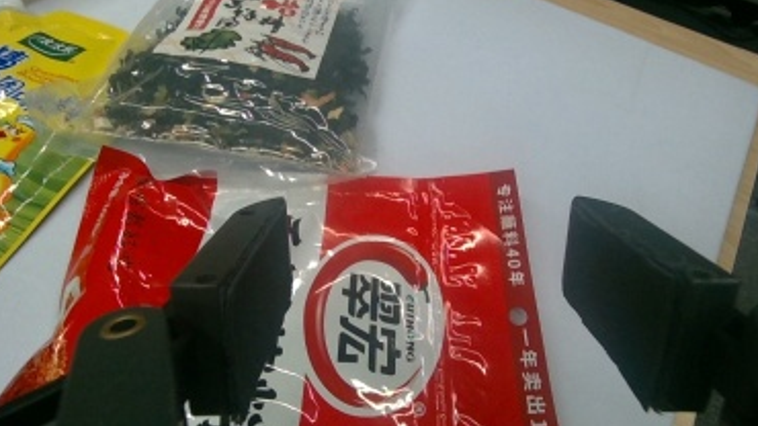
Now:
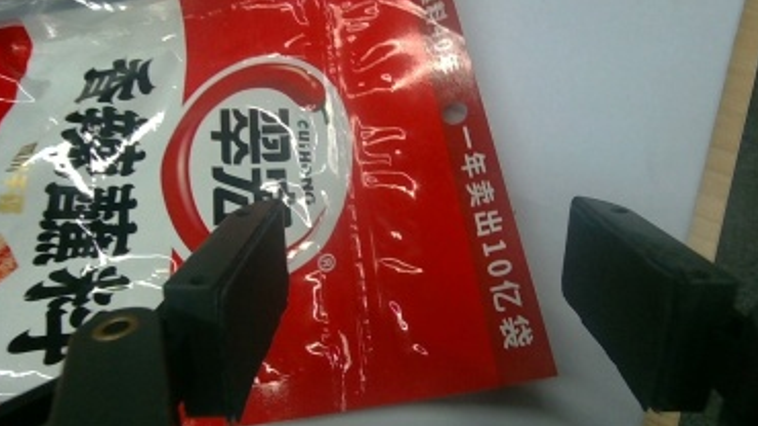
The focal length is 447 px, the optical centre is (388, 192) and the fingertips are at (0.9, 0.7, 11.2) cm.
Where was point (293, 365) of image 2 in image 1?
out of view
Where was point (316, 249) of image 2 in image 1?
[412, 396]
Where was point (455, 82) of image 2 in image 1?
[520, 294]
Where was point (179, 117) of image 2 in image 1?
[318, 269]
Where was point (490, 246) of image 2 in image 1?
[536, 423]
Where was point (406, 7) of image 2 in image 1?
[490, 228]
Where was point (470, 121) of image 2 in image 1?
[528, 325]
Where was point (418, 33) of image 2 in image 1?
[497, 250]
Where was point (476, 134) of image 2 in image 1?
[532, 336]
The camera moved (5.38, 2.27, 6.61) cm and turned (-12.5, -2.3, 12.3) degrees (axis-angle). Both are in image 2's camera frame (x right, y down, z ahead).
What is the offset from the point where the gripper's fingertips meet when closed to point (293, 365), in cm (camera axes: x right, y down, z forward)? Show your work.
Same point in image 1: out of view, so can't triangulate
Depth by eye ≈ 12.3 cm
Right of the camera = (x - centre x) · depth / focal length = (293 - 388) · 12.3 / 447 = -2.6 cm
Down from the camera = (y - centre y) · depth / focal length = (365 - 192) · 12.3 / 447 = 4.8 cm
Offset = (right, down, depth) - fingertips = (-2.6, 4.8, 12.3) - (0.9, 0.7, 11.2) = (-3.5, 4.1, 1.1) cm
Would the fingertips close on that exact spot? no
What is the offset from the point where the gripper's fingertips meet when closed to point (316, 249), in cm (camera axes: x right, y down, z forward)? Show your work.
Same point in image 1: (412, 396)
Lens distortion: small
Corrected for the turn = (412, 396) rotated by (12.5, 2.3, -12.3) degrees = (458, 278)
Parallax in x = 458 - 316 = 142 px
Pixels from centre = 458 - 388 = 70 px
Depth = (focal length · move right - pixels from centre · move ahead) / parallax = (447 · 5.38 - 70 · 6.61) / 142 = (2404.86 - 462.7) / 142 = 1942.16 / 142 = 13.7 cm
Right of the camera = (x - centre x) · depth / focal length = (316 - 388) · 13.7 / 447 = -2.2 cm
Down from the camera = (y - centre y) · depth / focal length = (249 - 192) · 13.7 / 447 = 1.7 cm
Offset = (right, down, depth) - fingertips = (-2.2, 1.7, 13.7) - (0.9, 0.7, 11.2) = (-3.1, 1.0, 2.5) cm
Would the fingertips close on that exact spot? no
